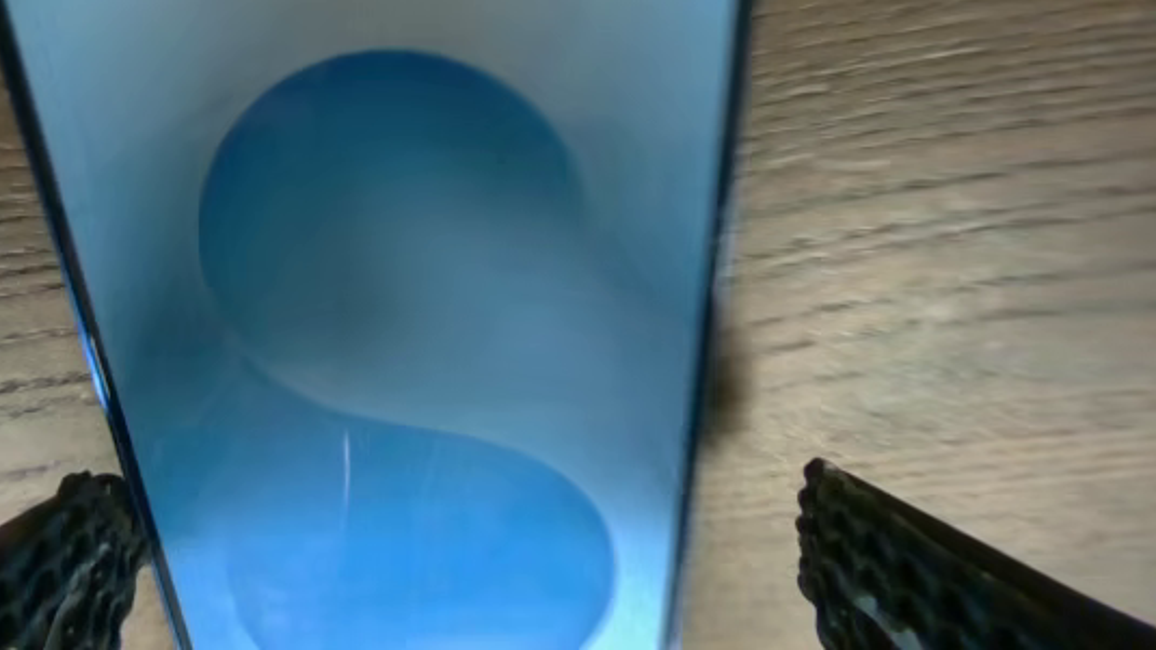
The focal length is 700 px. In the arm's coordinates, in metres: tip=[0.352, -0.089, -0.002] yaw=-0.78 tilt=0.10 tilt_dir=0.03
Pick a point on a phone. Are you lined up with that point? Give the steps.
Phone: at (377, 78)
Where the gripper would land: (466, 491)
Offset right in the picture ≈ -0.010 m
Offset up in the picture ≈ 0.056 m
Picture right, in the arm's axes = (cos(yaw), sin(yaw)) = (cos(-0.78), sin(-0.78)) = (0.711, -0.703)
Picture up, in the arm's axes = (-sin(yaw), cos(yaw)) = (0.703, 0.711)
Move = offset right × picture right + offset up × picture up = -0.010 × (0.711, -0.703) + 0.056 × (0.703, 0.711) = (0.032, 0.047) m
Target = tip + move = (0.352, -0.089) + (0.032, 0.047) = (0.384, -0.042) m
Distance to move = √(0.032² + 0.047²) = 0.057 m
Lined up (within 0.02 m)? 0.057 ≥ 0.02, so no
